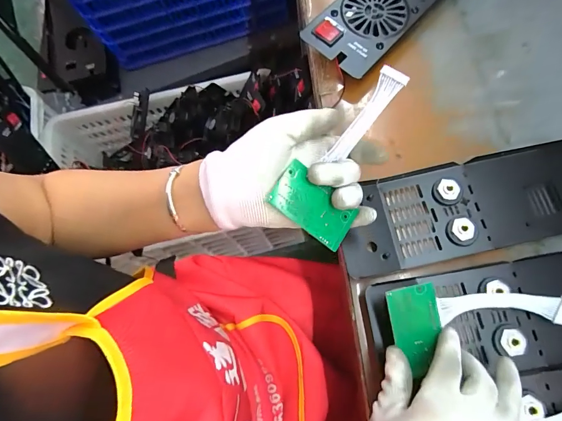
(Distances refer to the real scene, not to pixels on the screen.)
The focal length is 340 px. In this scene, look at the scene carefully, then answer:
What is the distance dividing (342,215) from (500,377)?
177 millimetres

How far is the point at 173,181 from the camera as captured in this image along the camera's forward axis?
11.78 inches

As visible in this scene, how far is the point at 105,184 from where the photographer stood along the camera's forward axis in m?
0.34

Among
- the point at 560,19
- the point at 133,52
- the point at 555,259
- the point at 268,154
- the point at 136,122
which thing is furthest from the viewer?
the point at 133,52

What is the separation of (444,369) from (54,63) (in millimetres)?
1492

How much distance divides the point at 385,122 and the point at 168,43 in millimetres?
1075

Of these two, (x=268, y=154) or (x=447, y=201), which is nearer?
(x=268, y=154)

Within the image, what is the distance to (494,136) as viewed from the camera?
370 millimetres

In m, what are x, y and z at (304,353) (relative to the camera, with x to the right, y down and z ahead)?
(0.033, 0.192, 0.458)

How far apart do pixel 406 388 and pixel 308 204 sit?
16.1 centimetres

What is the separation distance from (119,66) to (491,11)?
1.20 m

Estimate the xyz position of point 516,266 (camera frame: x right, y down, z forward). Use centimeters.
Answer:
(22.9, 5.5, 30.9)

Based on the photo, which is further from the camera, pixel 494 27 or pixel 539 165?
pixel 494 27

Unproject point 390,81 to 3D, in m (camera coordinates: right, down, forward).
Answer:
(0.097, -0.115, 0.295)

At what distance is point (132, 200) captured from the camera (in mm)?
315

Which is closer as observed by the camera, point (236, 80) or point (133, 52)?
point (236, 80)

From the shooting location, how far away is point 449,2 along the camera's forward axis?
42.7 cm

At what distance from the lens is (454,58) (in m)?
0.42

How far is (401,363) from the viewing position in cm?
26.3

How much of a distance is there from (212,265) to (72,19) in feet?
5.09

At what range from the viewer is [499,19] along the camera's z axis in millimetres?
421

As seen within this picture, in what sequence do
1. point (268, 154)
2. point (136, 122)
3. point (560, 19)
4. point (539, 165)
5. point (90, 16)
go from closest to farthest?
1. point (268, 154)
2. point (539, 165)
3. point (560, 19)
4. point (136, 122)
5. point (90, 16)

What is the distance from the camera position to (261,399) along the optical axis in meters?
0.42
